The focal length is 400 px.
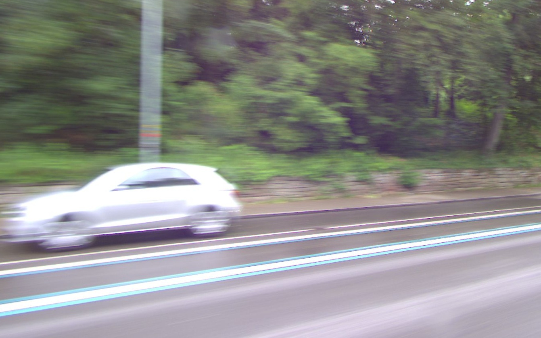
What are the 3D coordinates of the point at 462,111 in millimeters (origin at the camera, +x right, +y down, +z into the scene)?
(13757, -3915, 27580)

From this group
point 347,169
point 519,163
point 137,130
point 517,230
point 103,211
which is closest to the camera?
point 103,211

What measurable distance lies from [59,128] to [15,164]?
3.63 meters

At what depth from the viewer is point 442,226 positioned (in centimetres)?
863

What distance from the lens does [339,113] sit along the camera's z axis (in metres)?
15.5

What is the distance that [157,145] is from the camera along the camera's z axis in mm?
12288

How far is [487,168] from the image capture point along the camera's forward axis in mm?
18078

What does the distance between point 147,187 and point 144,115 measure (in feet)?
16.7

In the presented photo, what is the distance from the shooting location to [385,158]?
16.1m

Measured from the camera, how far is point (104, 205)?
7090 millimetres

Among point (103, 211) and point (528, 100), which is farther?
point (528, 100)

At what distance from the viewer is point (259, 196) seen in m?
12.7

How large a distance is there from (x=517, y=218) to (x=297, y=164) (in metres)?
6.93

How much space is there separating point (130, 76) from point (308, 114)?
5808 mm

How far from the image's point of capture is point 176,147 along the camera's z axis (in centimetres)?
1167

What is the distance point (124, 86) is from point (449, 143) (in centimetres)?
1667

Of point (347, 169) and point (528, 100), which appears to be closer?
point (347, 169)

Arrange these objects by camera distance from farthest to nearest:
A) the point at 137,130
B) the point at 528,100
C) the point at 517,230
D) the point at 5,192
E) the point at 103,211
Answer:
1. the point at 528,100
2. the point at 137,130
3. the point at 5,192
4. the point at 517,230
5. the point at 103,211

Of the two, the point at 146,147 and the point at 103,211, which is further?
the point at 146,147

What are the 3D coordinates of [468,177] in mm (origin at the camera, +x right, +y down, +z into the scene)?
(8936, 353, 17463)

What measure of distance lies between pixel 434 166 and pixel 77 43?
45.8 ft

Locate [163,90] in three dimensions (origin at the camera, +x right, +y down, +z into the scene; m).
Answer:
(-3.39, -2.38, 12.70)

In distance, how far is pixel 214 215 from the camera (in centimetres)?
797
